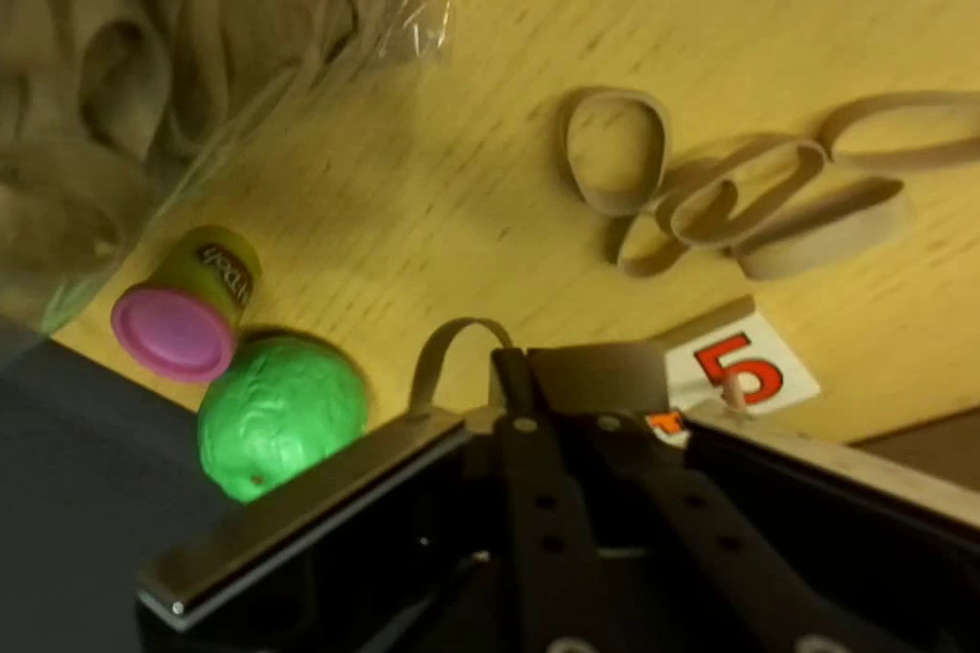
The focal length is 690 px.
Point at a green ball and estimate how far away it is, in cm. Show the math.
Position in the image: (283, 406)
Edge pixels: (200, 450), (350, 362)
Apparent size = √((350 - 200)² + (450 - 362)²) = 174 px
True size ≈ 7.8 cm
Depth = focal length · true size / apparent size = 690 · 7.8 / 174 = 30.9 cm
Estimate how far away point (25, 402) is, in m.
0.40
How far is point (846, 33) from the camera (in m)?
0.21
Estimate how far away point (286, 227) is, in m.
0.30
